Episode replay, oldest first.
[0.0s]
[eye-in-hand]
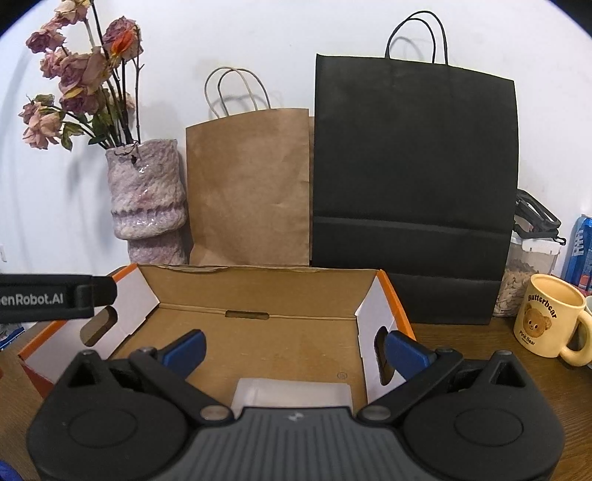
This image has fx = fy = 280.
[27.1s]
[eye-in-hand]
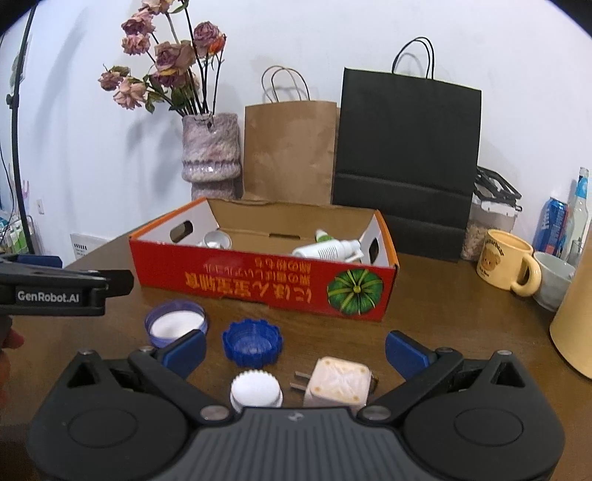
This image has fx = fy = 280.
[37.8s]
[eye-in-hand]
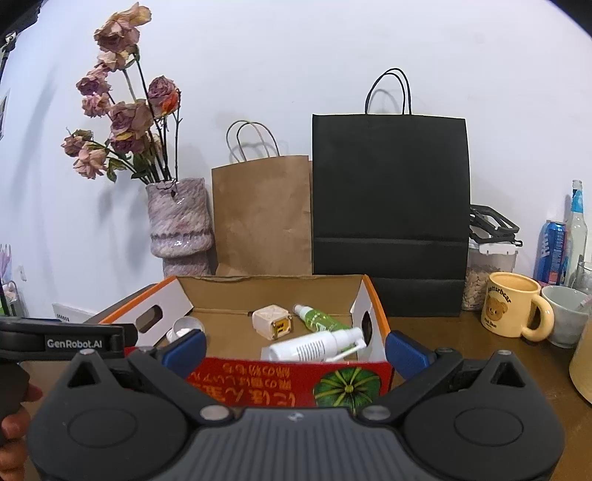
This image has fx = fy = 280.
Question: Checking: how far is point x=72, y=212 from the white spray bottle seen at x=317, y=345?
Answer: Approximately 948 mm.

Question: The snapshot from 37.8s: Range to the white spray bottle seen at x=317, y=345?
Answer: Approximately 240 mm.

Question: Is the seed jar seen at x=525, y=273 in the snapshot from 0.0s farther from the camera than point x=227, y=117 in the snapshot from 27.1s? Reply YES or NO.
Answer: NO.

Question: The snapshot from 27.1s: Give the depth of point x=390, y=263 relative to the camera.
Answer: Approximately 281 mm.

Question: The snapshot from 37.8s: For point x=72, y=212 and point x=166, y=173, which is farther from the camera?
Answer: Point x=72, y=212.

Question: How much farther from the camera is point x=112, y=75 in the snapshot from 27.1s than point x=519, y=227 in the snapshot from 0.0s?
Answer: 164 mm.

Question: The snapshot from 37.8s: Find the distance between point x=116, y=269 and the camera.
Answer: Approximately 703 mm.

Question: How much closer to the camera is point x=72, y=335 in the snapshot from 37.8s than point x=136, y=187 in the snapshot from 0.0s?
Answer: 223 mm.

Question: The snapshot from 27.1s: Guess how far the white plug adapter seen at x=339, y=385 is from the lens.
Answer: Approximately 180 mm.

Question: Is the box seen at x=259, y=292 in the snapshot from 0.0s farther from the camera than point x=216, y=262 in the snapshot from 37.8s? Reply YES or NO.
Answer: NO.

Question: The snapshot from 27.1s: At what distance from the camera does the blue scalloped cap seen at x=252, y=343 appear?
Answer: Approximately 245 mm.

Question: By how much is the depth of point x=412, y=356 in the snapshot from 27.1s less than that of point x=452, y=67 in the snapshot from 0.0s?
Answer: 112 mm.

